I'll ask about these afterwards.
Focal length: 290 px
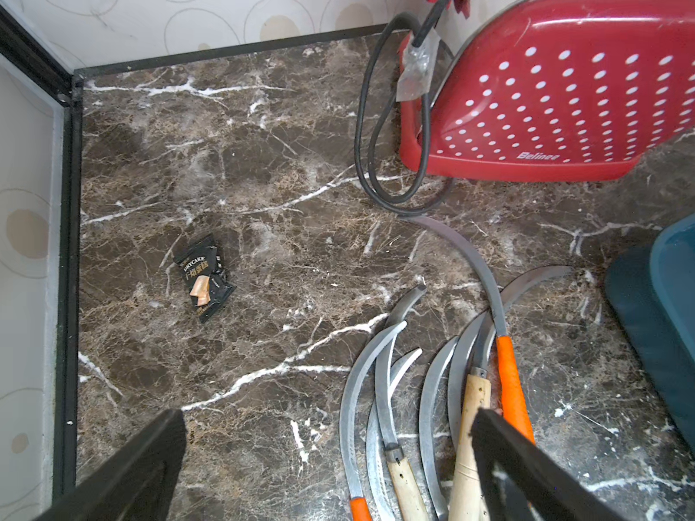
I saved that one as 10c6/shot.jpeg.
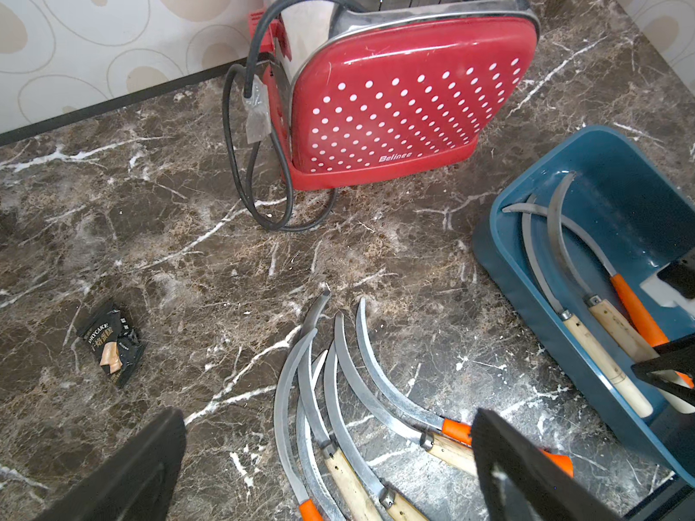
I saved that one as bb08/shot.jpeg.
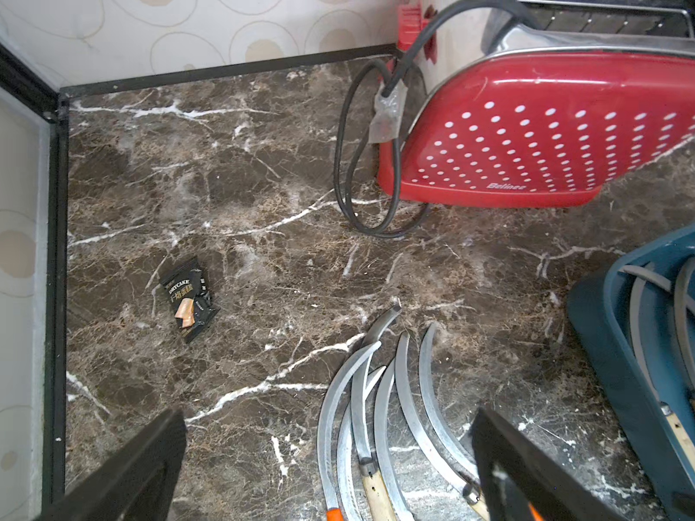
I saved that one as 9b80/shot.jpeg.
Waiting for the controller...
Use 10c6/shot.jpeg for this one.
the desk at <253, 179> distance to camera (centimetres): 36
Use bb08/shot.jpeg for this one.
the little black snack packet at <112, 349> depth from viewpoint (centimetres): 30
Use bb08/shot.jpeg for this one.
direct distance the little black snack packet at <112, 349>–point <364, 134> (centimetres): 34
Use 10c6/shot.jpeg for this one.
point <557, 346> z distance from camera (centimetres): 34
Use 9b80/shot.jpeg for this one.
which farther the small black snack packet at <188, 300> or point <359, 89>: point <359, 89>
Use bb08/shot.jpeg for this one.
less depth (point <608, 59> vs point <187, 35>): point <187, 35>
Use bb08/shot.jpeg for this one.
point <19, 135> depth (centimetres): 36
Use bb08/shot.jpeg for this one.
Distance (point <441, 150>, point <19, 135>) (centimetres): 56
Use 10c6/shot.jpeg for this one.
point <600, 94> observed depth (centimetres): 25
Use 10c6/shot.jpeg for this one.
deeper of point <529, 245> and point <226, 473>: point <529, 245>
